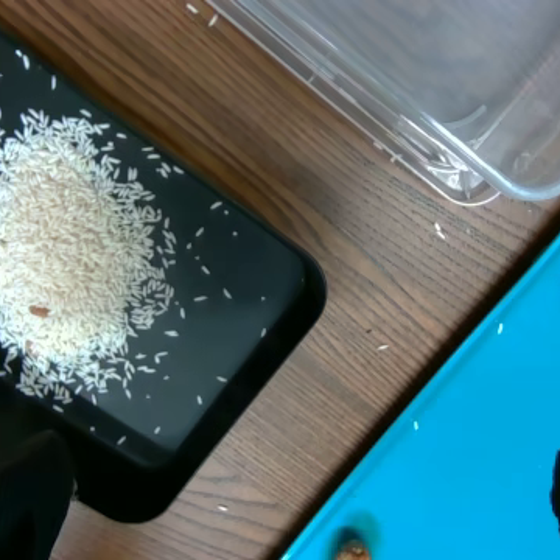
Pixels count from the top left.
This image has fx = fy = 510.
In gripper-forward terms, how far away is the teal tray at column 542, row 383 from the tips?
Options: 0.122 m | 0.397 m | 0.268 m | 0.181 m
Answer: 0.181 m
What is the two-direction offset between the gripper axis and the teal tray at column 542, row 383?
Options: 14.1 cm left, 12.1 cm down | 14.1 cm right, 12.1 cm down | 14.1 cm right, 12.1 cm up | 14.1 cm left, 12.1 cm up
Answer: 14.1 cm right, 12.1 cm down
